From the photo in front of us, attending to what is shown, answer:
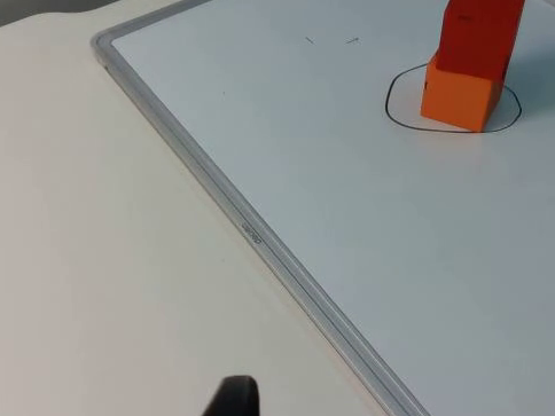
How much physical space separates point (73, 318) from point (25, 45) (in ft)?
1.068

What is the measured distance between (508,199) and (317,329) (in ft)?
0.569

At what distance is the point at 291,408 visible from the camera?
16.26 inches

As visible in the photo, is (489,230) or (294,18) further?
(294,18)

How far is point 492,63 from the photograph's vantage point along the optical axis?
0.502m

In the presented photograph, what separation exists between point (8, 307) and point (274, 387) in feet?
0.625

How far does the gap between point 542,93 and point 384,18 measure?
16.5 cm

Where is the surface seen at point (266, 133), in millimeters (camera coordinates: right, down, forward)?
(-9, -60, 568)

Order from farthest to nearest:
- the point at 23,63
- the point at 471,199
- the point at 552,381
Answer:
the point at 23,63, the point at 471,199, the point at 552,381

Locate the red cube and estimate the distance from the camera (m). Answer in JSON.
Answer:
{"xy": [483, 15], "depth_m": 0.485}

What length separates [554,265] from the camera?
1.522 feet

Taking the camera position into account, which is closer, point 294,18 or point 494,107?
point 494,107

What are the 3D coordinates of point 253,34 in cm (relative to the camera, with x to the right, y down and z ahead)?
(-2.2, -16.0, 65.7)

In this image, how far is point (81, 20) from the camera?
699 mm

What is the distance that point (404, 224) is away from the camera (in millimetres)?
495

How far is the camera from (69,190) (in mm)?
545

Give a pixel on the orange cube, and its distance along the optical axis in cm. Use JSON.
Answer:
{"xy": [460, 99], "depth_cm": 53.3}

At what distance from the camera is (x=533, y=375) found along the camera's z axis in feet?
1.356

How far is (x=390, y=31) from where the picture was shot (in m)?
0.647
